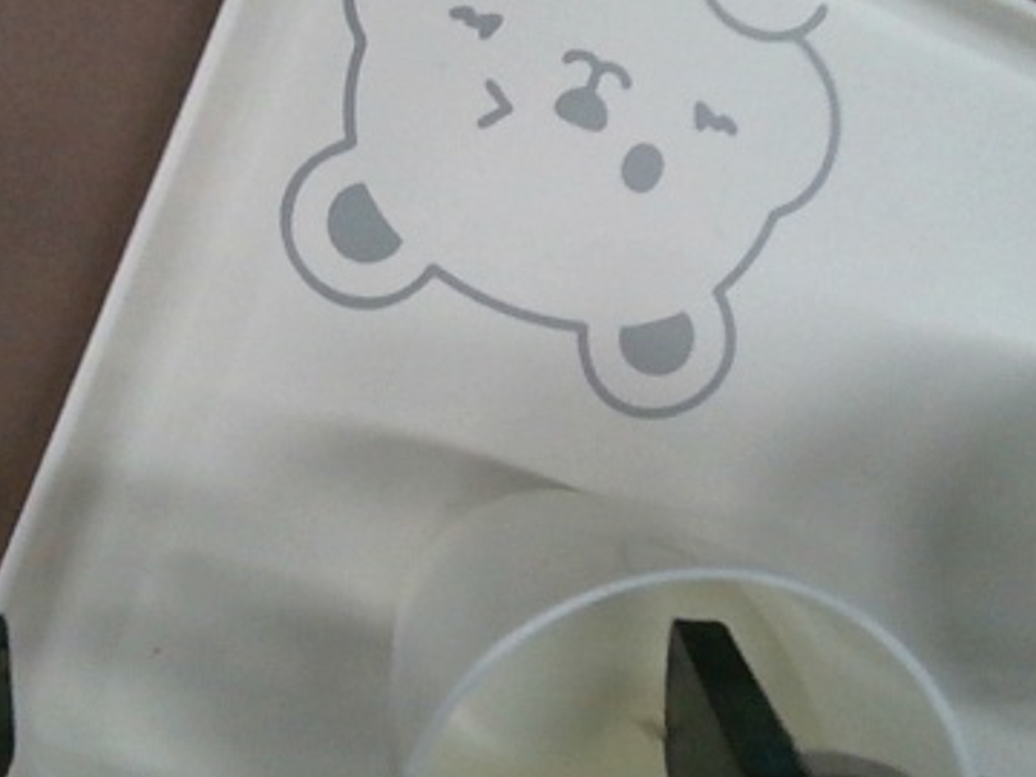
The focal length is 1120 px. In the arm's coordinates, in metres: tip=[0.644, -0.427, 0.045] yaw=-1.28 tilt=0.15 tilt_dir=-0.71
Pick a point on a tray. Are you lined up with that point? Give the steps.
Tray: at (594, 168)
Where the gripper would land: (323, 583)
Error right in the image ≈ 0.054 m
Error up in the image ≈ 0.079 m
Image right, in the arm's axes = (cos(yaw), sin(yaw)) = (cos(-1.28), sin(-1.28)) = (0.287, -0.958)
Image up, in the arm's axes = (-sin(yaw), cos(yaw)) = (0.958, 0.287)
Move = error right * image right + error up * image up = 0.054 * (0.287, -0.958) + 0.079 * (0.958, 0.287) = (0.091, -0.029) m
Goal = tip + move = (0.644, -0.427) + (0.091, -0.029) = (0.735, -0.456) m
Length of the move = sqrt(0.091^2 + (-0.029)^2) = 0.096 m
Lined up (within 0.02 m)? 0.096 >= 0.02, so no
